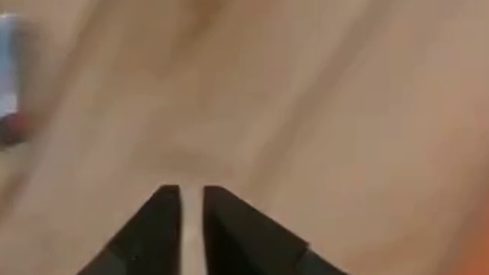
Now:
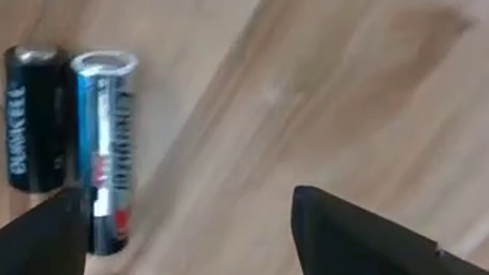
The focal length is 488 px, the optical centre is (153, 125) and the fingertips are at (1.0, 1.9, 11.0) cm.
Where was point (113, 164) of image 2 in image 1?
[11, 81]
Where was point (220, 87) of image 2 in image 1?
[81, 40]
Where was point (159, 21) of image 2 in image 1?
out of view
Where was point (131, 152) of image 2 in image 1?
[25, 72]
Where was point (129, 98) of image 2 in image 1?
[25, 39]
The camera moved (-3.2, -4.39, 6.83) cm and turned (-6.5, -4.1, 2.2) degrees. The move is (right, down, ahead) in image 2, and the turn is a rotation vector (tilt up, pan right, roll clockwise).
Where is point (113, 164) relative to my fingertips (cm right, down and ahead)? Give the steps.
In image 1: (11, 81)
Lens distortion: small
Without the rotation = (11, 81) rotated by (6.5, 4.1, -2.2) degrees = (44, 31)
Shift in y = 31 − 164 = -133 px
Pixels from centre = 31 − 125 = -94 px
Depth = (focal length × move down − pixels from centre × move ahead) ÷ shift = (488 × (-4.39) − (-94) × 6.83) ÷ (-133) = (-2142.32 − (-642.02)) ÷ (-133) = -1500.3 ÷ (-133) = 11.3 cm
Right of the camera = (x − centre x) × depth ÷ focal length = (113 − 153) × 11.3 ÷ 488 = -0.9 cm
Down from the camera = (y − centre y) × depth ÷ focal length = (164 − 125) × 11.3 ÷ 488 = 0.9 cm
From the fingertips = (right, down, depth) − fingertips = (-0.9, 0.9, 11.3) − (1.0, 1.9, 11.0) = (-1.9, -1.0, 0.3) cm
Is that point where the fingertips would close? maybe
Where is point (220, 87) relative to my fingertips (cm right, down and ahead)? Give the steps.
In image 1: (81, 40)
Lens distortion: small
Without the rotation = (81, 40) rotated by (6.5, 4.1, -2.2) degrees = (111, -15)
Shift in x = 111 − 220 = -109 px
Pixels from centre = 111 − 153 = -42 px
Depth = (focal length × move right − pixels from centre × move ahead) ÷ shift = (488 × (-3.2) − (-42) × 6.83) ÷ (-109) = (-1561.6 − (-286.86)) ÷ (-109) = -1274.74 ÷ (-109) = 11.7 cm
Right of the camera = (x − centre x) × depth ÷ focal length = (220 − 153) × 11.7 ÷ 488 = 1.6 cm
Down from the camera = (y − centre y) × depth ÷ focal length = (87 − 125) × 11.7 ÷ 488 = -0.9 cm
From the fingertips = (right, down, depth) − fingertips = (1.6, -0.9, 11.7) − (1.0, 1.9, 11.0) = (0.6, -2.8, 0.7) cm
Is that point where the fingertips would close? no
